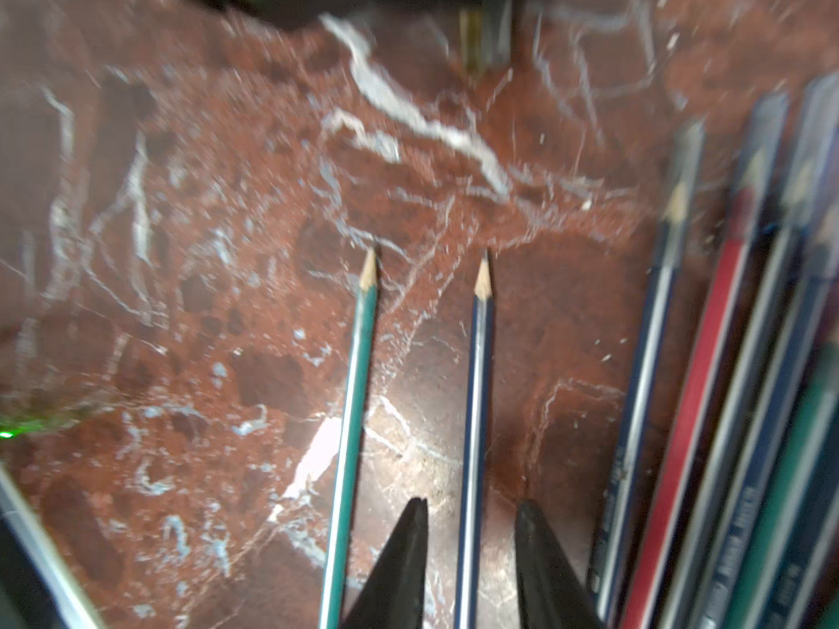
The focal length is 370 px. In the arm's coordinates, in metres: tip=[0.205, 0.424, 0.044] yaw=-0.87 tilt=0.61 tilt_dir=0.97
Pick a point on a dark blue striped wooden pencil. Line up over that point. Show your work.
Dark blue striped wooden pencil: at (481, 371)
Going straight down, the gripper lands at: (488, 475)
Gap right in the picture ~ -0.003 m
Gap up in the picture ~ 0.032 m
Picture right, in the arm's axes = (cos(yaw), sin(yaw)) = (cos(-0.87), sin(-0.87)) = (0.645, -0.764)
Picture up, in the arm's axes = (-sin(yaw), cos(yaw)) = (0.764, 0.645)
Move = gap right * picture right + gap up * picture up = -0.003 * (0.645, -0.764) + 0.032 * (0.764, 0.645) = (0.023, 0.023) m
Target = tip + move = (0.205, 0.424) + (0.023, 0.023) = (0.228, 0.447) m
Distance to move = sqrt(0.023**2 + 0.023**2) = 0.033 m
Lined up already (within 0.02 m)? 0.033 >= 0.02, so no
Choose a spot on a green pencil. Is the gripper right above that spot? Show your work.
Green pencil: at (356, 371)
Going straight down, the gripper lands at: (488, 475)
Gap right in the picture ~ -0.047 m
Gap up in the picture ~ 0.032 m
Picture right, in the arm's axes = (cos(yaw), sin(yaw)) = (cos(-0.87), sin(-0.87)) = (0.645, -0.764)
Picture up, in the arm's axes = (-sin(yaw), cos(yaw)) = (0.764, 0.645)
Move = gap right * picture right + gap up * picture up = -0.047 * (0.645, -0.764) + 0.032 * (0.764, 0.645) = (-0.006, 0.057) m
Target = tip + move = (0.205, 0.424) + (-0.006, 0.057) = (0.199, 0.481) m
Distance to move = sqrt((-0.006)**2 + 0.057**2) = 0.057 m
Lined up (within 0.02 m)? 0.057 >= 0.02, so no
